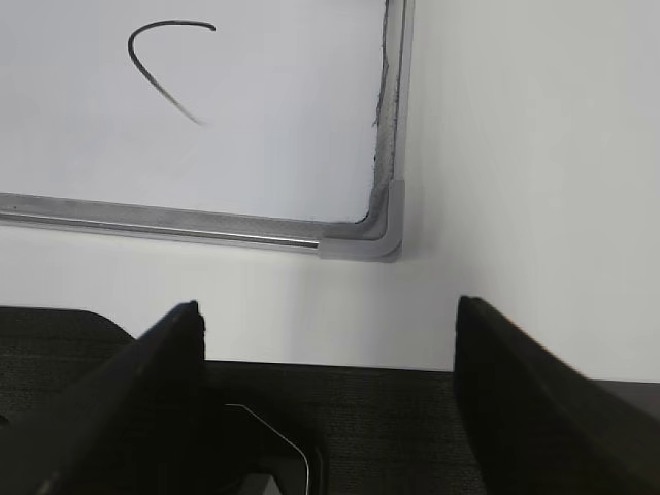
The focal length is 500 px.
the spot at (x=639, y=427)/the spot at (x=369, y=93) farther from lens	The spot at (x=369, y=93).
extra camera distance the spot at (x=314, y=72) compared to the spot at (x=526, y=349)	216 millimeters.
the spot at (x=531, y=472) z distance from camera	80 millimeters.
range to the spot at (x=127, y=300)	288 millimeters.
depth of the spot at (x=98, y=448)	68 millimeters.
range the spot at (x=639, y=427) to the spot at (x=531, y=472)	19 millimeters.
